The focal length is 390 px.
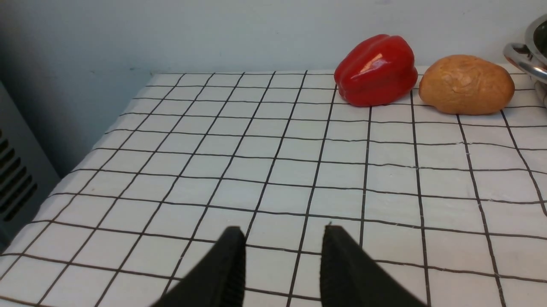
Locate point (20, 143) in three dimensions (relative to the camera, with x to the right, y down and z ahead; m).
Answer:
(-0.417, -0.024, 0.634)

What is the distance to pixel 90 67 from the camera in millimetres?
620

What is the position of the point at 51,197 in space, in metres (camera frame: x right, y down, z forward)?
(-0.220, 0.038, 0.381)

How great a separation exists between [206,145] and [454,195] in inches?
10.00

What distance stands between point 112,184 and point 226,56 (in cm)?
27.1

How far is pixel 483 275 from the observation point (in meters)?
0.266

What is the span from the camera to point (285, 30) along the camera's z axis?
533 millimetres

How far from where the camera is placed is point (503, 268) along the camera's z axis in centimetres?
26.8

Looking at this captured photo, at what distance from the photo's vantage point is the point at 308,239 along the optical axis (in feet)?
1.005

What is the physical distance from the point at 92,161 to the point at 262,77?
0.826 ft

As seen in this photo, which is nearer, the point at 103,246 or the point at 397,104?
the point at 103,246

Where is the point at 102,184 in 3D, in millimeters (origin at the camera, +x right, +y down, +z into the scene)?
(-173, 27, 388)

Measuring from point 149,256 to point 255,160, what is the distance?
0.467 ft

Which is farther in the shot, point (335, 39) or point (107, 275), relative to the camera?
point (335, 39)

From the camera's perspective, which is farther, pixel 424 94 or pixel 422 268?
pixel 424 94

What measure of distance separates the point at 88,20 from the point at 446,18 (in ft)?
1.631

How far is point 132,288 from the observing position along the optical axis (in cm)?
28.7

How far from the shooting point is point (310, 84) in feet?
1.704

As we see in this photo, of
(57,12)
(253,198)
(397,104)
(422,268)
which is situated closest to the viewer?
(422,268)

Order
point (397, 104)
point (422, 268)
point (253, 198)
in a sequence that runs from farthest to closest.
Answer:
point (397, 104) → point (253, 198) → point (422, 268)

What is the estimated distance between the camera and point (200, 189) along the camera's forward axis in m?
0.370

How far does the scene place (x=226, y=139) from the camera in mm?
434

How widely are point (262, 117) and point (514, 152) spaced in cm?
26.5
